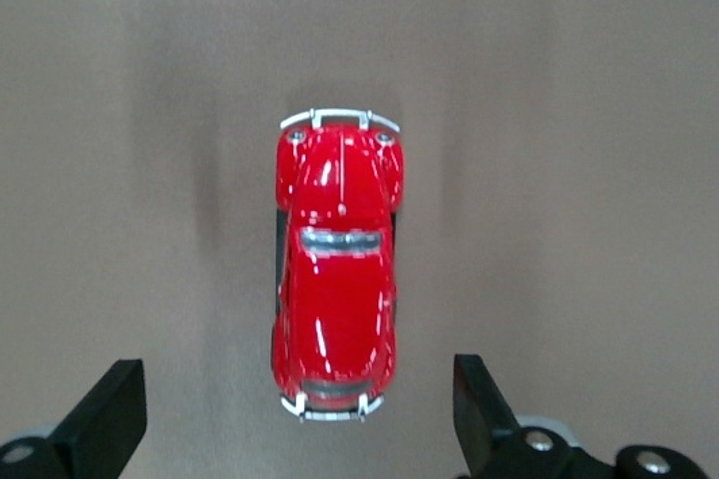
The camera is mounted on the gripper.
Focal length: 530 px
What lateral offset separates the toy at pixel <334, 278> from the gripper's fingertips (centimeters)?
Answer: Right by 1.0 centimeters
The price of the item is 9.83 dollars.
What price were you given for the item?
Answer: 9.83 dollars
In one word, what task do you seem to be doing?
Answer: Grasping
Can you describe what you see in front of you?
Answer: I see a shiny red toy car with silver bumpers, viewed from above on a plain grayish-brown surface. The black fingers of my gripper are open at the bottom left and bottom right of the view.
In gripper-forward terms, how far away is the toy at pixel <334, 278> from the tips (centimeters)?
Answer: Roughly 0.5 centimeters
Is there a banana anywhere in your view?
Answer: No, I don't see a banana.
